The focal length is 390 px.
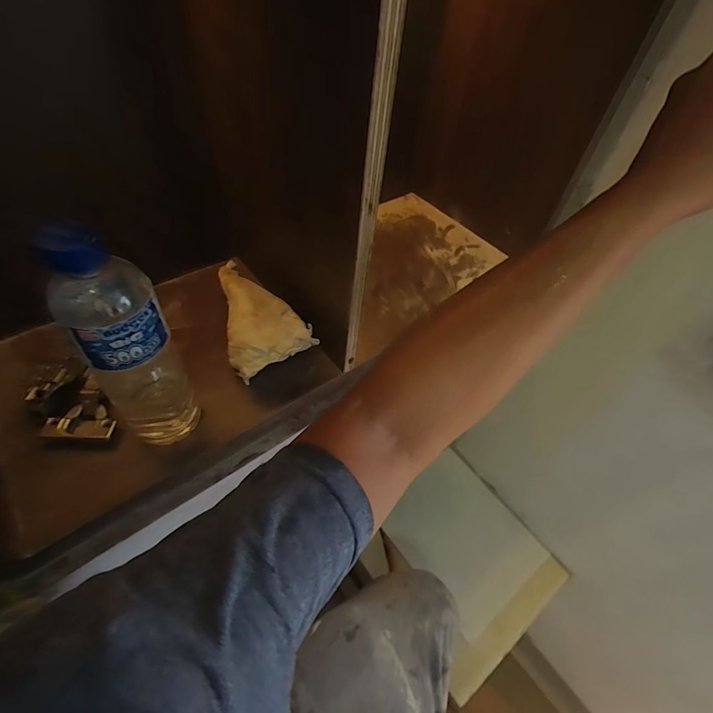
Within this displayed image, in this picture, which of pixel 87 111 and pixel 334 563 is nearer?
pixel 334 563

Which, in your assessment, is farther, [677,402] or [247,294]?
[677,402]

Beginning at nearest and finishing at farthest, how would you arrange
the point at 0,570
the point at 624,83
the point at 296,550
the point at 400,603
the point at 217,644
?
the point at 217,644 < the point at 296,550 < the point at 0,570 < the point at 624,83 < the point at 400,603

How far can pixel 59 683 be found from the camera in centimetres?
14.4

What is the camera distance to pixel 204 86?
412mm

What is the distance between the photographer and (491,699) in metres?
1.23

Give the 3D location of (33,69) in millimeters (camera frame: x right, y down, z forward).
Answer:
(-159, -141, 192)

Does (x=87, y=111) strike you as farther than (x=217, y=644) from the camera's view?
Yes

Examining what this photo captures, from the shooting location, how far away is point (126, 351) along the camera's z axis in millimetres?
263

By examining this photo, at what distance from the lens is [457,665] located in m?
0.75

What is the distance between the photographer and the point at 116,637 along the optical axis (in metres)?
0.16

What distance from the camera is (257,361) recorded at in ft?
1.24

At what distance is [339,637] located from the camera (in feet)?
1.65

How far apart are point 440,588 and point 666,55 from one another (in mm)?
688

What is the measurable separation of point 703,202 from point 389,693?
57.6cm

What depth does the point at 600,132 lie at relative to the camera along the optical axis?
44.7 centimetres

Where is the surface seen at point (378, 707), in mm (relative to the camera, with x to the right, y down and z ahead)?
(26, 410, 457)

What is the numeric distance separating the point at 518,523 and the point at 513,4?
93.8 cm

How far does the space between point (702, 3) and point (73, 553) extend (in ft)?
2.42

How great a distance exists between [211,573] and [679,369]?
23.18 inches

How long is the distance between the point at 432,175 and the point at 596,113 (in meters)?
0.27

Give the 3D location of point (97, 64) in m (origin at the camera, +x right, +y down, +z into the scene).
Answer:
(-0.187, -0.211, 0.281)

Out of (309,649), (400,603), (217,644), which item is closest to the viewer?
(217,644)
